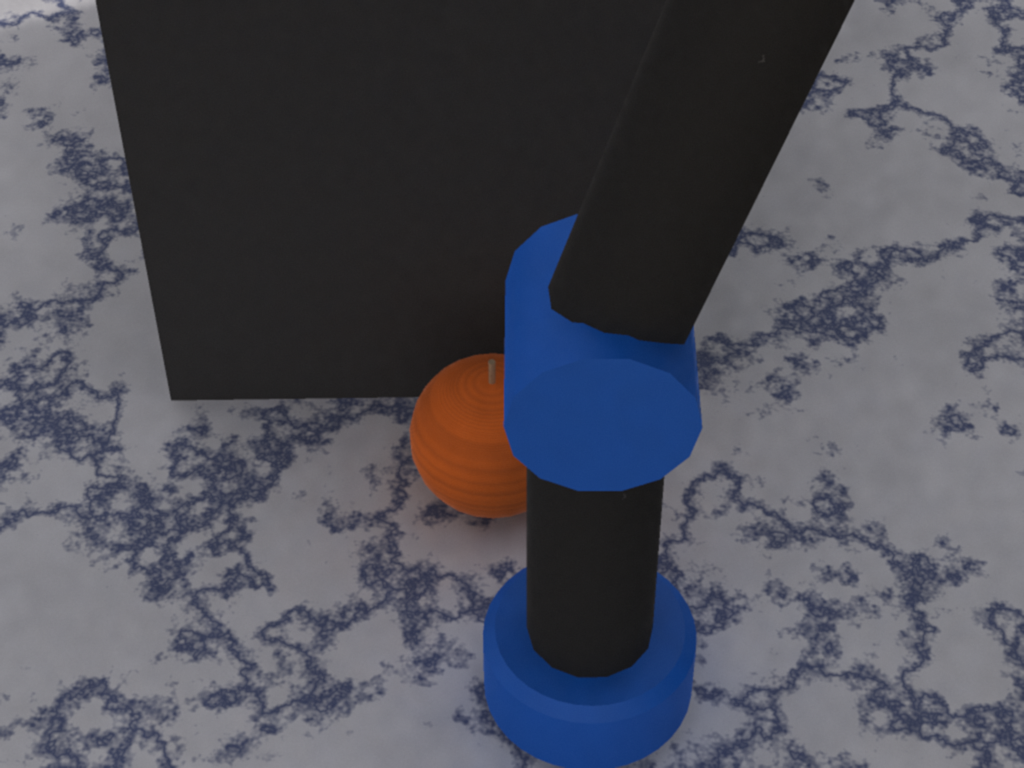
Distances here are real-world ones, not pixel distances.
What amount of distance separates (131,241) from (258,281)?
13.2 centimetres

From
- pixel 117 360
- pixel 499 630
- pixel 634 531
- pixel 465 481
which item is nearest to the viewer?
pixel 634 531

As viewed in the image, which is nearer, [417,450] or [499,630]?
[499,630]

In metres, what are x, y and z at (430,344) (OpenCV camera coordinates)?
(-0.031, -0.015, 0.748)

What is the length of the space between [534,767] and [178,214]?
232 mm

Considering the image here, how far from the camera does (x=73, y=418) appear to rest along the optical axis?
76.2cm

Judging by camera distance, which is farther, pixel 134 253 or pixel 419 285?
pixel 134 253

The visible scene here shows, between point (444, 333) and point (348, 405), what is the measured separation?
0.052 metres

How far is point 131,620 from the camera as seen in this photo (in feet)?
2.274

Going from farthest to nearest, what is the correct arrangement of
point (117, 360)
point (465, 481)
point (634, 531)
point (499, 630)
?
point (117, 360)
point (465, 481)
point (499, 630)
point (634, 531)

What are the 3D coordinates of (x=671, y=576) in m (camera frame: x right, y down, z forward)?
(0.058, 0.070, 0.706)

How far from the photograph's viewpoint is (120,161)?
0.872 metres

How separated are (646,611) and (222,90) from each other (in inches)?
8.87

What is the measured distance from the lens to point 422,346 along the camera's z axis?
2.457 feet

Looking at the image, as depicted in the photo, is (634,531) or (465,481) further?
(465,481)

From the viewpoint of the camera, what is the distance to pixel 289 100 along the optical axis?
66.4 cm

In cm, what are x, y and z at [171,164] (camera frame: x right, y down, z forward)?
(-11.9, -7.7, 68.3)

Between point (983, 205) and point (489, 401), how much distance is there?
0.277 meters

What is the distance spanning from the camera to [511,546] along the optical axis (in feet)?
2.348

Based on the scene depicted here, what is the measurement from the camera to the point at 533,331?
1.751 ft

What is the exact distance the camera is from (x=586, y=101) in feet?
2.184

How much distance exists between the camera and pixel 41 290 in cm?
81.3

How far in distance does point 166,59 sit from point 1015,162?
402 millimetres
